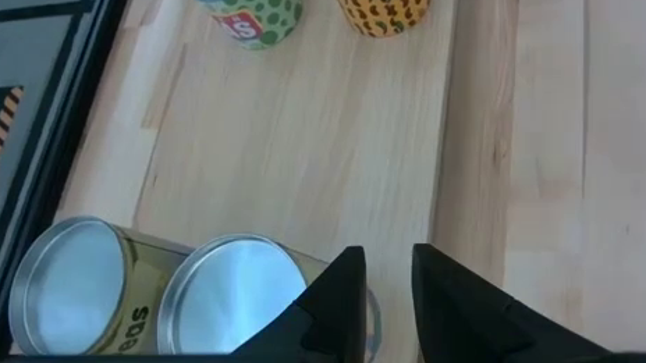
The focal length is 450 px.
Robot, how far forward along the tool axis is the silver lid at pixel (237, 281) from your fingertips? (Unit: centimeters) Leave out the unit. 6.0
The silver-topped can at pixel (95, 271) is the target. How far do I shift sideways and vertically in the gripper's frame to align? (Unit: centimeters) left 12.5 / down 5.2
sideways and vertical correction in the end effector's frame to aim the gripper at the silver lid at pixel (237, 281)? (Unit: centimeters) left 5.4 / down 4.2
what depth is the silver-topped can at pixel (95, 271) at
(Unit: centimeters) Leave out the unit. 20.6
